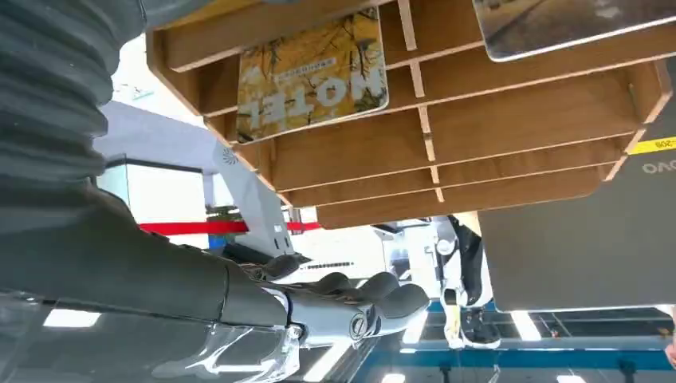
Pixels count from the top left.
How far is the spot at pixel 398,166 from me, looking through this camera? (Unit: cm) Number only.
19.6
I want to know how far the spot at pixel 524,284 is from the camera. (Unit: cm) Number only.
30.2
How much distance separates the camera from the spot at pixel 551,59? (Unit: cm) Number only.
13.7
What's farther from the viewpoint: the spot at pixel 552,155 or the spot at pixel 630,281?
spot at pixel 630,281
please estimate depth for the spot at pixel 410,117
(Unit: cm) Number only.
20.0
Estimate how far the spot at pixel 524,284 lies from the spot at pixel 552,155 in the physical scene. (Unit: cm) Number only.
15.4
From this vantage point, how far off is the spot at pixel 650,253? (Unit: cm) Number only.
28.1
